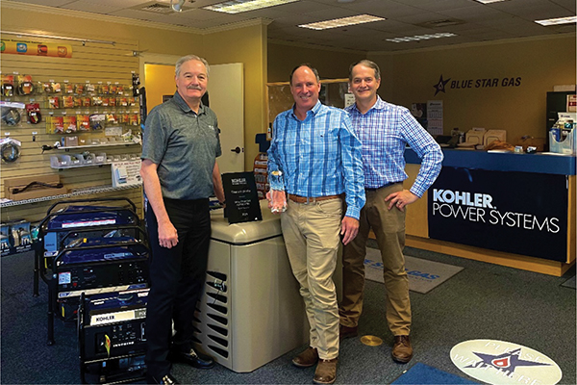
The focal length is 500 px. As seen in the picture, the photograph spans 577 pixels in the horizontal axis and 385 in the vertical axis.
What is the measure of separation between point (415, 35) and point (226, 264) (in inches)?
286

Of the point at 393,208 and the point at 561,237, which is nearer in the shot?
the point at 393,208

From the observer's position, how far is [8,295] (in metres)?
4.11

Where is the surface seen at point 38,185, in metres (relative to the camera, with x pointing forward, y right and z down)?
(5.79, -2.87, -0.08)

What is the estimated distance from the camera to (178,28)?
731 cm

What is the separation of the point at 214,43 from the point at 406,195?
562cm

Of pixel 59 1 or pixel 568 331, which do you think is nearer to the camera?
pixel 568 331

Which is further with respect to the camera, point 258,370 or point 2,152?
point 2,152

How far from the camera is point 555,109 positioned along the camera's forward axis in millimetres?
8766

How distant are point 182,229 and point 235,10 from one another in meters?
4.54

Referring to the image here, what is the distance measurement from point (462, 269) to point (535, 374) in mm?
1944

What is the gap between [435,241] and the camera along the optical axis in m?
5.25

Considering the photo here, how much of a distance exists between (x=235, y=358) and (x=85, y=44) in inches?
192

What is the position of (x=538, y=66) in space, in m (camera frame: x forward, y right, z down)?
(9.12, 4.52, -2.28)

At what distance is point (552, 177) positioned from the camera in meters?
4.27

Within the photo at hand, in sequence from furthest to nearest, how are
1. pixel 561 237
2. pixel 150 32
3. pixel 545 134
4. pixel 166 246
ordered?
pixel 545 134 > pixel 150 32 > pixel 561 237 > pixel 166 246

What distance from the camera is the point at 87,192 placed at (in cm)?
600

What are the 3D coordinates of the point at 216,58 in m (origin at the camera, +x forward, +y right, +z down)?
(7.61, -1.08, -2.03)

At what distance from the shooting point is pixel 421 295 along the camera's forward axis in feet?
13.0

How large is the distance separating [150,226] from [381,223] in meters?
1.26

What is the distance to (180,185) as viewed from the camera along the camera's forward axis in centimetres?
252

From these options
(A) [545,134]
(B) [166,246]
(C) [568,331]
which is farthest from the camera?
(A) [545,134]

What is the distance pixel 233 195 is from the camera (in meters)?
2.76
